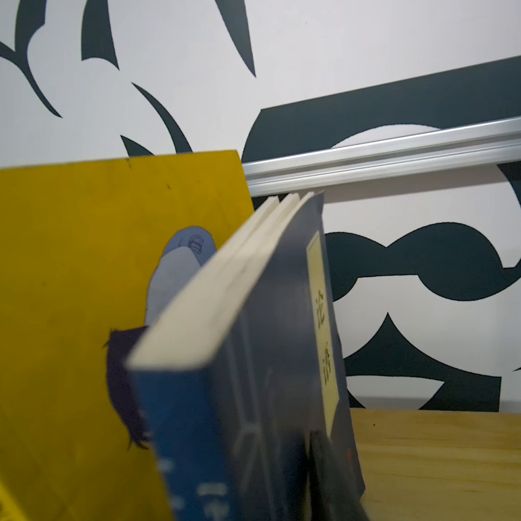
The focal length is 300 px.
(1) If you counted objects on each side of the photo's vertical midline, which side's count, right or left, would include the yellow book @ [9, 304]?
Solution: left
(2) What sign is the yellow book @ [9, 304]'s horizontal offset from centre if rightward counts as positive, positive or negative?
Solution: negative
